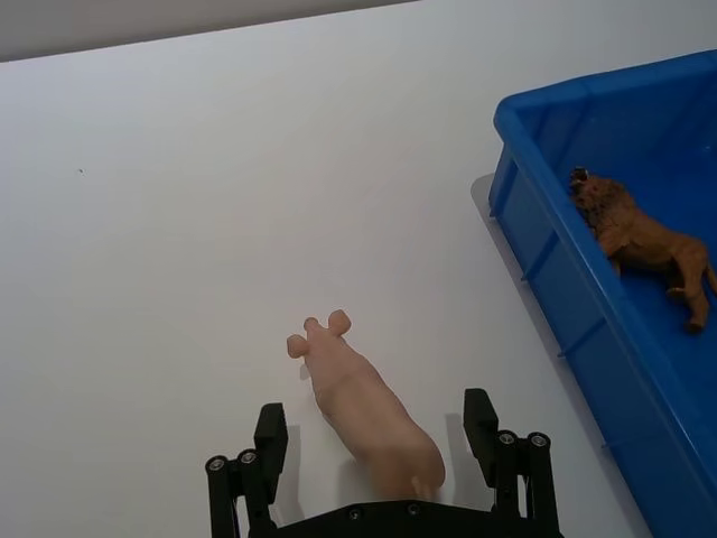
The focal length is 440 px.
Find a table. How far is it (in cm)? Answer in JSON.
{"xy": [168, 224], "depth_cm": 23.5}
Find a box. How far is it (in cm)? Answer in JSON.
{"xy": [534, 229], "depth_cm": 21.8}
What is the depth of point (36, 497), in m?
0.191
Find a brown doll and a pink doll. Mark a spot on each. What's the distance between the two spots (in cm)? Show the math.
Brown doll: at (645, 241), depth: about 23.3 cm
Pink doll: at (351, 382), depth: about 19.0 cm
Difference in the image plane: about 16.9 cm
Depth difference = 23.3 - 19.0 = 4.3 cm
Straight-line distance = sqrt(difference in the image plane^2 + depth difference^2) = sqrt(16.9^2 + 4.3^2) = 17.4 cm
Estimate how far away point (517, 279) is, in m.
0.245
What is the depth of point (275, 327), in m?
0.222
